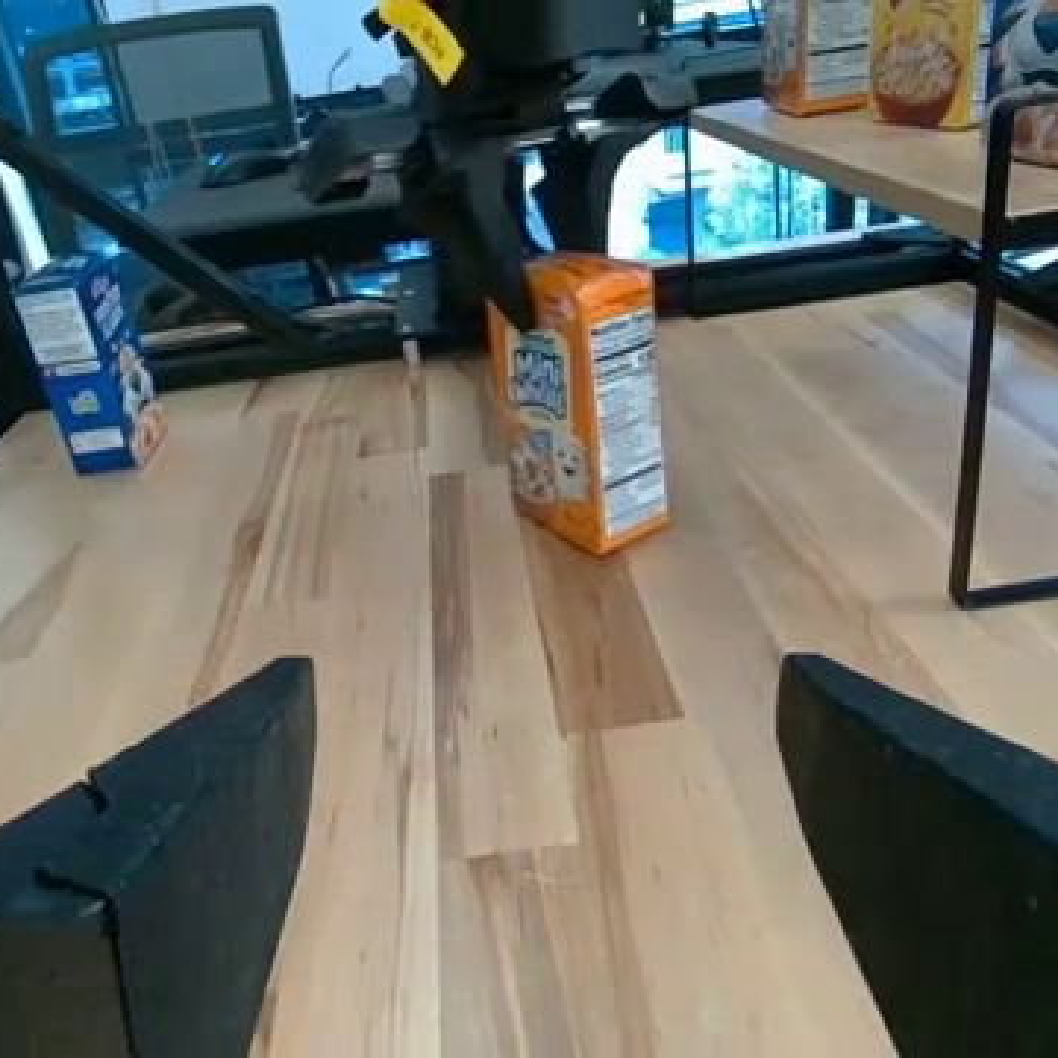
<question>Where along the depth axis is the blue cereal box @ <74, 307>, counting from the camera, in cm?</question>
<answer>55.3 centimetres.</answer>
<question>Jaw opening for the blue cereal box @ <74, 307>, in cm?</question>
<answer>6.1 centimetres.</answer>
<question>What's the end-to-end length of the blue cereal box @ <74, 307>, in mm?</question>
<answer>128 millimetres.</answer>
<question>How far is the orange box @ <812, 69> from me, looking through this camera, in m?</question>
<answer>0.532 metres.</answer>
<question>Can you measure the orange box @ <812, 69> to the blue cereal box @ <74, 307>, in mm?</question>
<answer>442 millimetres.</answer>
